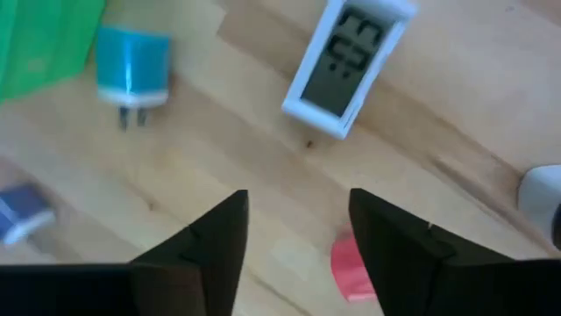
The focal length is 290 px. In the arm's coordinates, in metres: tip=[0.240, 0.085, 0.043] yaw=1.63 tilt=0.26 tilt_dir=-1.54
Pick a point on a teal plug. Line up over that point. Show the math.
Teal plug: at (131, 75)
Spot straight below the gripper: (323, 157)
Error right in the image ≈ -0.090 m
Error up in the image ≈ 0.044 m
Image right, in the arm's axes = (cos(yaw), sin(yaw)) = (cos(1.63), sin(1.63)) = (-0.059, 0.998)
Image up, in the arm's axes = (-sin(yaw), cos(yaw)) = (-0.998, -0.059)
Move = error right * image right + error up * image up = -0.090 * (-0.059, 0.998) + 0.044 * (-0.998, -0.059) = (-0.039, -0.092) m
Target = tip + move = (0.240, 0.085) + (-0.039, -0.092) = (0.201, -0.007) m
Distance to move = sqrt((-0.039)^2 + (-0.092)^2) = 0.100 m
Lined up already (within 0.02 m)? 0.100 >= 0.02, so no
